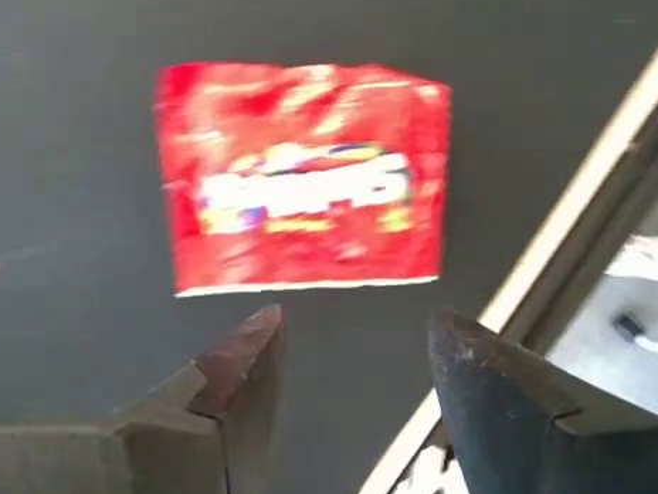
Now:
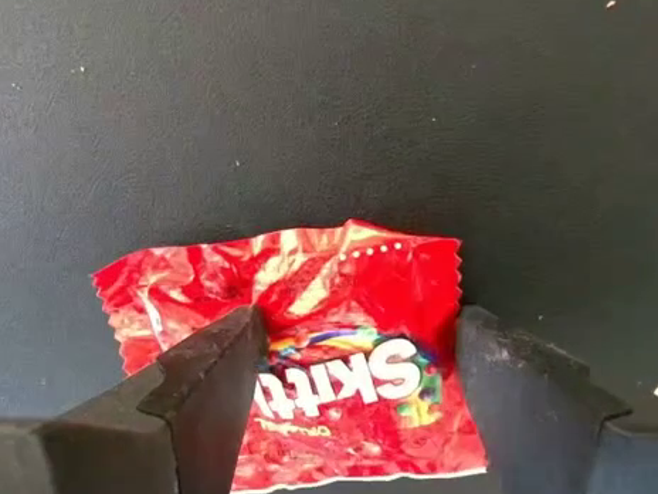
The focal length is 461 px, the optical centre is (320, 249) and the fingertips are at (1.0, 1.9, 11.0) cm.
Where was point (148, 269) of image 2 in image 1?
[202, 81]
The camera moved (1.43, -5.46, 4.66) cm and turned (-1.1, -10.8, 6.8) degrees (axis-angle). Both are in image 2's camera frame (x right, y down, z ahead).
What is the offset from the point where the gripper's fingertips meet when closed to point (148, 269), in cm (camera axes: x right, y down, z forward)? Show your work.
Match in image 1: (202, 81)
Lens distortion: small
Without the rotation = (202, 81) rotated by (1.1, 10.8, -6.8) degrees = (272, 86)
Parallax in y = 86 − 269 = -183 px
Pixels from centre = 86 − 249 = -163 px
Depth = (focal length × move down − pixels from centre × move ahead) / parallax = (461 × (-5.46) − (-163) × 4.66) / (-183) = (-2517.06 − (-759.58)) / (-183) = -1757.48 / (-183) = 9.6 cm
Right of the camera = (x − centre x) × depth / focal length = (148 − 320) × 9.6 / 461 = -3.6 cm
Down from the camera = (y − centre y) × depth / focal length = (269 − 249) × 9.6 / 461 = 0.4 cm
From the fingertips = (right, down, depth) − fingertips = (-3.6, 0.4, 9.6) − (1.0, 1.9, 11.0) = (-4.6, -1.5, -1.4) cm
Would closing now pinch that exact spot? no
